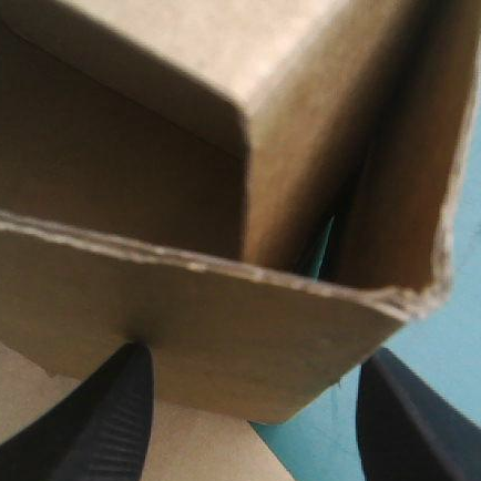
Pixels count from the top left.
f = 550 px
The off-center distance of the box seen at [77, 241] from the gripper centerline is 25 millimetres to the left.
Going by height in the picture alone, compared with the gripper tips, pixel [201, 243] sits higher.
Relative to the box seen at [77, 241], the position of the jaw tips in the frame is lower.
